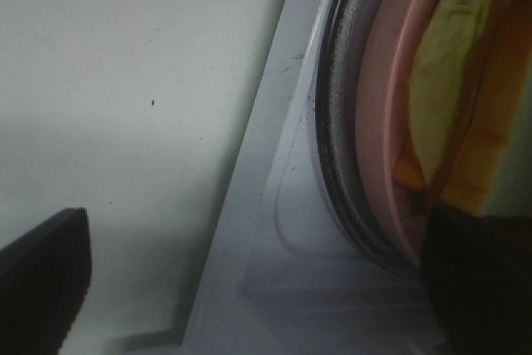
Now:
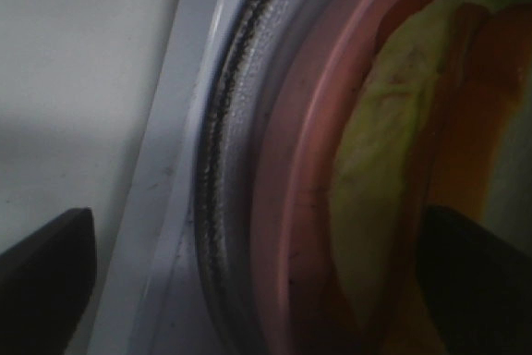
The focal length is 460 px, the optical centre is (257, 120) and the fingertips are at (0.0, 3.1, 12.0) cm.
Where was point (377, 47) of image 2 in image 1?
out of view
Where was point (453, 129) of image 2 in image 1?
[502, 39]
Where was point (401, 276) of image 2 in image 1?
[460, 146]
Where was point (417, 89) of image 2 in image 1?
[477, 9]
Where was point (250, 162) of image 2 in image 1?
[355, 65]
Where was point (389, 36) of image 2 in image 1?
out of view
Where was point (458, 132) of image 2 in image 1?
[507, 41]
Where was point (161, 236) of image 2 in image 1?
[289, 110]
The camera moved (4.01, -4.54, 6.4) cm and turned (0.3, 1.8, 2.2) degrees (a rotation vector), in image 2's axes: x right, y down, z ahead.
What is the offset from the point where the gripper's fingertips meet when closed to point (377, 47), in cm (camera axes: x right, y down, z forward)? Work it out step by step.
Same point in image 1: out of view, so can't triangulate
Depth by eye ≈ 16.6 cm
Right of the camera = (x - centre x) · depth / focal length = (377 - 257) · 16.6 / 460 = 4.3 cm
Down from the camera = (y - centre y) · depth / focal length = (47 - 120) · 16.6 / 460 = -2.6 cm
From the fingertips = (right, down, depth) - fingertips = (4.3, -2.6, 16.6) - (0.0, 3.1, 12.0) = (4.3, -5.7, 4.6) cm
If I closed now, would that point be between the fingertips? no
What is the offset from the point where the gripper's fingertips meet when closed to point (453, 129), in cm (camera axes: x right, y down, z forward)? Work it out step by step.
Same point in image 1: (502, 39)
Lens distortion: small
Without the rotation = (502, 39) rotated by (-0.3, -1.8, -2.2) degrees = (480, 34)
Disparity in y = 34 - 129 = -95 px
Pixels from centre = 34 - 120 = -86 px
Depth = (focal length · move down - pixels from centre · move ahead) / disparity = (460 · (-4.54) - (-86) · 6.4) / (-95) = (-2088.4 - (-550.4)) / (-95) = -1538 / (-95) = 16.2 cm
Right of the camera = (x - centre x) · depth / focal length = (453 - 257) · 16.2 / 460 = 6.9 cm
Down from the camera = (y - centre y) · depth / focal length = (129 - 120) · 16.2 / 460 = 0.3 cm
From the fingertips = (right, down, depth) - fingertips = (6.9, 0.3, 16.2) - (0.0, 3.1, 12.0) = (6.9, -2.8, 4.2) cm
If I closed now, would that point be between the fingertips? no
